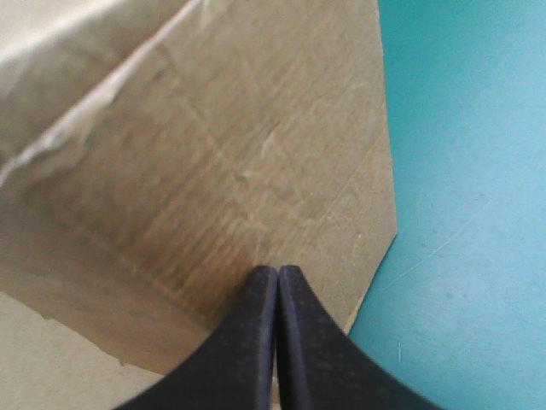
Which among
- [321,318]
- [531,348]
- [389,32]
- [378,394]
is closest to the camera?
[378,394]

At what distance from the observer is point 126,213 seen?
7.5 cm

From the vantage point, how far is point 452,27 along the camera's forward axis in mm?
280

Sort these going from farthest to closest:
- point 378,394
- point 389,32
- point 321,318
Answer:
point 389,32
point 321,318
point 378,394

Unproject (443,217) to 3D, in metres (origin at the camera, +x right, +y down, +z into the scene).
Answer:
(0.095, 0.018, 0.235)

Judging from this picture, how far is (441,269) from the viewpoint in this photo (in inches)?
8.84

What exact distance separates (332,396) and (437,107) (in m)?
0.234

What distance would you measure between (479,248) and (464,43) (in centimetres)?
13.3

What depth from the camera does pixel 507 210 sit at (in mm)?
226

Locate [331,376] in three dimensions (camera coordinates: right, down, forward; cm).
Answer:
(1.0, 3.1, 6.8)

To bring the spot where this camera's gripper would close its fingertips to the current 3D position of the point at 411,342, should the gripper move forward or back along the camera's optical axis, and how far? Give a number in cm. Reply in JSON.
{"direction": "forward", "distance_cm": 9.2}

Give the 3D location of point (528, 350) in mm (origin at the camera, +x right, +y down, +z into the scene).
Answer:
(119, 77, 198)

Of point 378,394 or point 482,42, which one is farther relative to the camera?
point 482,42

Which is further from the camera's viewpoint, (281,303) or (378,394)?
(281,303)

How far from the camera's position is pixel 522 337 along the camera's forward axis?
0.201 metres

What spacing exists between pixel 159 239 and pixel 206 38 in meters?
0.039

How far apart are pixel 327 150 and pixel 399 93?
0.542ft

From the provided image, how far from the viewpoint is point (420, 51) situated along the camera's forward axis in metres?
0.281

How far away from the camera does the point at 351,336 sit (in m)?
0.225

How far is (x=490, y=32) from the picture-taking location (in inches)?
10.61

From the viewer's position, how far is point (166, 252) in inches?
3.39

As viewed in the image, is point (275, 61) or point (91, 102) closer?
point (91, 102)

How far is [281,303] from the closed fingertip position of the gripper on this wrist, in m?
0.025

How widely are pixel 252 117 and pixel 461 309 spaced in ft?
0.569

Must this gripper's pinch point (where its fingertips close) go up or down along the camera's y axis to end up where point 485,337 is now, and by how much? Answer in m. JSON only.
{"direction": "down", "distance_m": 0.041}

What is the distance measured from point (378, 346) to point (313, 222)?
4.45 inches

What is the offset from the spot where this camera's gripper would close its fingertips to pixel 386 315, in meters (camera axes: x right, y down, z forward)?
(0.059, 0.037, 0.101)
